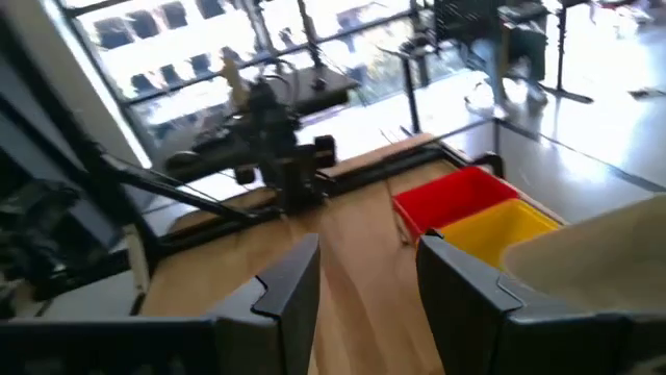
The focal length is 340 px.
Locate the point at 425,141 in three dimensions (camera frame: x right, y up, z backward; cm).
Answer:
(23.5, 13.1, -92.3)

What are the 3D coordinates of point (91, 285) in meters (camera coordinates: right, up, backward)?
(-0.567, -0.221, -0.767)

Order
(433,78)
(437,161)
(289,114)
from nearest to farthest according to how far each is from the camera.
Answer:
1. (289,114)
2. (437,161)
3. (433,78)

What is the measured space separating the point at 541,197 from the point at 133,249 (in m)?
2.046

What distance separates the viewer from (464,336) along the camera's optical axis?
0.075 meters

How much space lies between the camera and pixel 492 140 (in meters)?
2.701

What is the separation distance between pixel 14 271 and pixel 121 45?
10.726 ft

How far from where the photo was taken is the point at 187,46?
3255 millimetres

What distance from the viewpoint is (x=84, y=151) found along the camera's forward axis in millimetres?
635

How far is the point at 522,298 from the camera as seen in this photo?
0.214 feet

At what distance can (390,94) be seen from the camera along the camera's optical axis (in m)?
3.644

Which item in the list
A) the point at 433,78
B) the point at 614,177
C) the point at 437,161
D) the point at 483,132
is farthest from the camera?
the point at 433,78

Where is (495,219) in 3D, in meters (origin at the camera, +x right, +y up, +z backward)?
(0.212, -0.040, -0.456)

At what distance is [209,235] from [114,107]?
3221mm

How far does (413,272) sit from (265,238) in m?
0.343

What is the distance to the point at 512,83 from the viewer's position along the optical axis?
3110 mm

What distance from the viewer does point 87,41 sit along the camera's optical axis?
10.142ft

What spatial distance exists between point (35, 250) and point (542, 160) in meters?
2.581

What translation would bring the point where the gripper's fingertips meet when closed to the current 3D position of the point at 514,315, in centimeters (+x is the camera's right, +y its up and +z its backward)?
(2.0, -0.4, 5.0)

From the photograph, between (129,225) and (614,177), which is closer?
(129,225)

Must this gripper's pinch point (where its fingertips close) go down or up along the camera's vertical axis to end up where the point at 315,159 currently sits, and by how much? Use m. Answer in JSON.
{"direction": "up", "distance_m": 0.072}

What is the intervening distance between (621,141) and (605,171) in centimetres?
42.3

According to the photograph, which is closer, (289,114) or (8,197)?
(289,114)

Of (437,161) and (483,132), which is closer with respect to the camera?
(437,161)

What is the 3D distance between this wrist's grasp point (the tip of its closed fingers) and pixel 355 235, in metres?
0.570

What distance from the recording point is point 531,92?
10.184 ft

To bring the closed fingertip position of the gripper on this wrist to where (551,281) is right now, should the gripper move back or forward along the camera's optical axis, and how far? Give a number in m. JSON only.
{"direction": "forward", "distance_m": 0.236}
